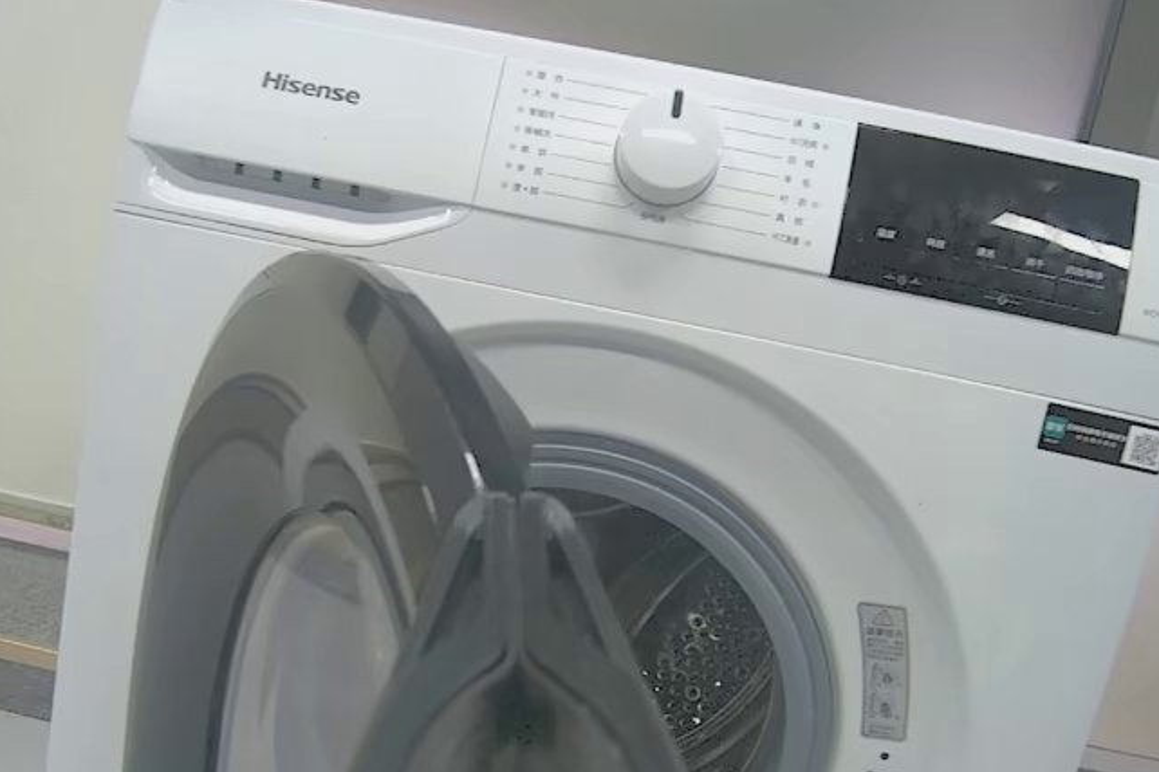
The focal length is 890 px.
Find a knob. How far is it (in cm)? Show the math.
Position in the image: (667, 145)
Edge pixels: (668, 92), (668, 206)
Apparent size = 206 - 92 = 114 px
Physical size ≈ 5.5 cm
Depth = focal length × physical size / apparent size = 890 × 5.5 / 114 = 42.9 cm
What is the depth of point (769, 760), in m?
0.524
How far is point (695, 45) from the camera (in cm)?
123.6
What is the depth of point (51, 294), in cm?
140.4
